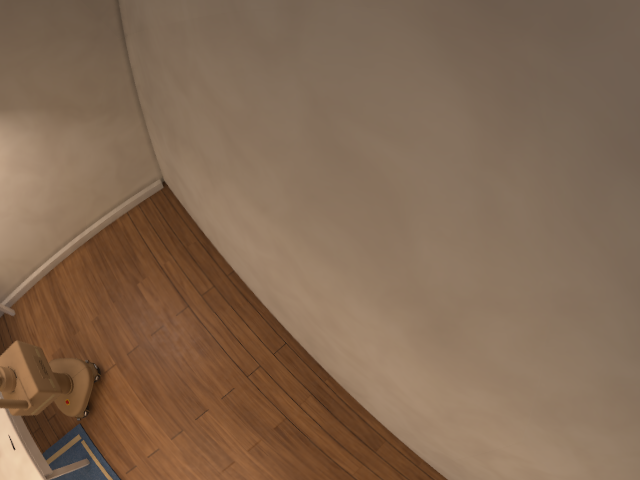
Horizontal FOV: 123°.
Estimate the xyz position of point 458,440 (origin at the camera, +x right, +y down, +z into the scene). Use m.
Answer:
(0.719, 1.040, 1.186)

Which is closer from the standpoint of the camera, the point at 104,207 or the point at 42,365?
the point at 42,365

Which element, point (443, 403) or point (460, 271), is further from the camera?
point (443, 403)

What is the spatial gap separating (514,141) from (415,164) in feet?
0.671

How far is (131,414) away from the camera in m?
1.745

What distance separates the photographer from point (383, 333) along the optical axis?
1071mm

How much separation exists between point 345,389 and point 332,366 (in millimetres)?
386

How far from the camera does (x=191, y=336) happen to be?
84.99 inches

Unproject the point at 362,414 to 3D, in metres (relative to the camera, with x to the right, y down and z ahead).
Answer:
(0.348, 1.429, 2.139)

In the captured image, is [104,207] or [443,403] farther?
[104,207]

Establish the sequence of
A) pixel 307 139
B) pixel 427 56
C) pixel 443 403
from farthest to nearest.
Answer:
pixel 443 403
pixel 307 139
pixel 427 56

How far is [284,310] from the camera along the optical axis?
198.8cm

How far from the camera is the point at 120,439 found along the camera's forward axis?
1618 millimetres

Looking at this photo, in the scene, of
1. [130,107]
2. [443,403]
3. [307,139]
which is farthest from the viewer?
[130,107]

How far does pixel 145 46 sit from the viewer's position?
45.69 inches

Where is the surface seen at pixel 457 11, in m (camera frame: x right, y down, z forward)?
(0.192, -0.319, 0.299)

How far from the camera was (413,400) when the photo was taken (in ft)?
4.190

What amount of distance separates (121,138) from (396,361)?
247.1 centimetres

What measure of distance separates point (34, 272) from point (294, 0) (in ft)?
10.304

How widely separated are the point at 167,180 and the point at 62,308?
63.31 inches

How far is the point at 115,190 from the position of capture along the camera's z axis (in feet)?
7.455

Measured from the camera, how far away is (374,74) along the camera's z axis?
1.555 ft

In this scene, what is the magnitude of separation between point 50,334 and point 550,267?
325.3 centimetres
